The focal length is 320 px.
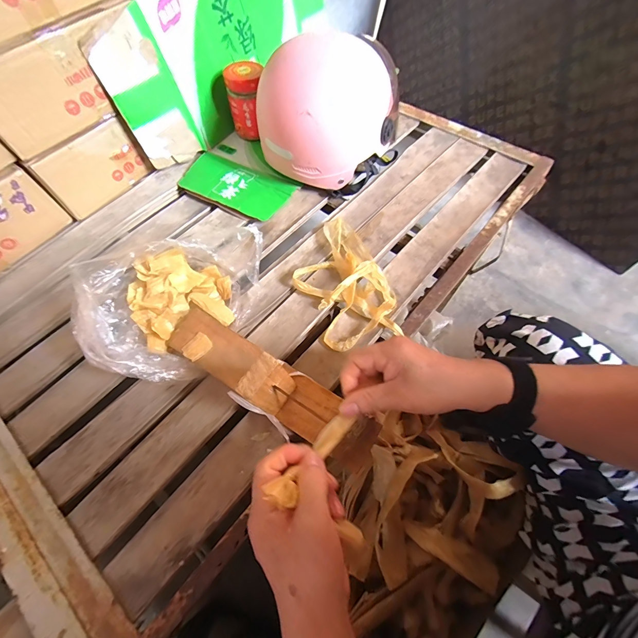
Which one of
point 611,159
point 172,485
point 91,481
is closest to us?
point 91,481

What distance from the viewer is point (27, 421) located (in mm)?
399

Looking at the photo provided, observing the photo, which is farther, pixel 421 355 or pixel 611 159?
pixel 611 159

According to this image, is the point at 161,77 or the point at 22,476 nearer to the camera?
the point at 22,476

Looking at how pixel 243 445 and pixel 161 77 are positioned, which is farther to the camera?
pixel 161 77

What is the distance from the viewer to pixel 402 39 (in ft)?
3.851

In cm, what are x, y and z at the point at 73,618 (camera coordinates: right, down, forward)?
(-23.9, 29.1, 30.8)

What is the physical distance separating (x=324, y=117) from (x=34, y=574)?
0.646 m

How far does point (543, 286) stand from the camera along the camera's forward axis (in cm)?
94.9

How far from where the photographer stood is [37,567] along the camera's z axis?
0.326m

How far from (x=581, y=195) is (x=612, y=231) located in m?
0.153

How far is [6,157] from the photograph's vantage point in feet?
1.446

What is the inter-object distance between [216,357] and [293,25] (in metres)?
0.731

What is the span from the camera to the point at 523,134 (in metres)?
1.027

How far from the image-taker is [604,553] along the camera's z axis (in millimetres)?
313

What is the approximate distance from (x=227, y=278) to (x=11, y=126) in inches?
13.33

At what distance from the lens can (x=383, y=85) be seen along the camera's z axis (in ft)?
1.639

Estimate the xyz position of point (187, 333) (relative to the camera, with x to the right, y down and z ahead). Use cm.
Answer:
(-16.9, 1.9, 40.6)

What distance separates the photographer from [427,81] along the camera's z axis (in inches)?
46.60

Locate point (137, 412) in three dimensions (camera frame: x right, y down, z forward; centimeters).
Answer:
(-22.6, 11.7, 39.3)

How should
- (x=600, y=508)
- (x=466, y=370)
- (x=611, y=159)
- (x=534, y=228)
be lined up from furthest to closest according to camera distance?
1. (x=534, y=228)
2. (x=611, y=159)
3. (x=600, y=508)
4. (x=466, y=370)

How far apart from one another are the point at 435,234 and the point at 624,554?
42.3 centimetres

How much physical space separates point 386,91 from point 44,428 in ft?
2.233
